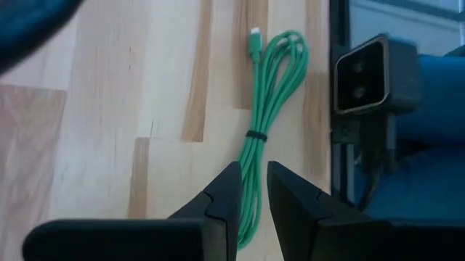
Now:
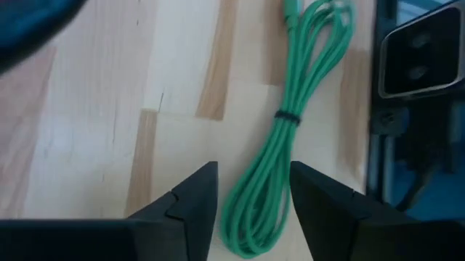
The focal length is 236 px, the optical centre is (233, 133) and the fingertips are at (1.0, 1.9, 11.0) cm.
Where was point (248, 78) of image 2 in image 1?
[222, 105]
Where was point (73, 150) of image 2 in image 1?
[84, 172]
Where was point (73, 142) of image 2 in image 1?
[83, 166]
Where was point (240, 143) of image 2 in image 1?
[217, 160]
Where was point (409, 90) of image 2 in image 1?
[355, 107]
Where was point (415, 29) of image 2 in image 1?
[354, 58]
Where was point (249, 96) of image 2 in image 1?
[223, 120]
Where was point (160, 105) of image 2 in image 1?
[151, 132]
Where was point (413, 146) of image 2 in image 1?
[365, 152]
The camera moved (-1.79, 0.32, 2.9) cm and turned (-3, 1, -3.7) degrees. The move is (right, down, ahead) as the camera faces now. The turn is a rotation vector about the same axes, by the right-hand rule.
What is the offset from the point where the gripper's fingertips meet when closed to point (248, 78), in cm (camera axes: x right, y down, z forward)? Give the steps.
Match in image 1: (222, 105)
Lens distortion: small
Without the rotation = (222, 105) rotated by (3, -1, 3.7) degrees = (220, 92)
Parallax in x = 220 - 248 = -28 px
Pixels from centre = 220 - 233 = -13 px
Depth = (focal length * move right - pixels from centre * move ahead) / parallax = (236 * (-1.79) - (-13) * 2.9) / (-28) = (-422.44 - (-37.7)) / (-28) = -384.74 / (-28) = 13.7 cm
Right of the camera = (x - centre x) * depth / focal length = (248 - 233) * 13.7 / 236 = 0.9 cm
Down from the camera = (y - centre y) * depth / focal length = (78 - 133) * 13.7 / 236 = -3.2 cm
From the fingertips = (right, down, depth) - fingertips = (0.9, -3.2, 13.7) - (1.0, 1.9, 11.0) = (-0.1, -5.1, 2.7) cm
Between the fingers? no
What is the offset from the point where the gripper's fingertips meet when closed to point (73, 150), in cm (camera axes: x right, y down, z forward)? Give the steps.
Match in image 1: (84, 172)
Lens distortion: small
Without the rotation = (84, 172) rotated by (3, -1, 3.7) degrees = (77, 150)
Parallax in x = 77 - 73 = 4 px, too small to triangulate
Depth ~ 11.5 cm
Right of the camera = (x - centre x) * depth / focal length = (73 - 233) * 11.5 / 236 = -7.8 cm
Down from the camera = (y - centre y) * depth / focal length = (150 - 133) * 11.5 / 236 = 0.8 cm
From the fingertips = (right, down, depth) - fingertips = (-7.8, 0.8, 11.5) - (1.0, 1.9, 11.0) = (-8.8, -1.1, 0.5) cm
Between the fingers? no
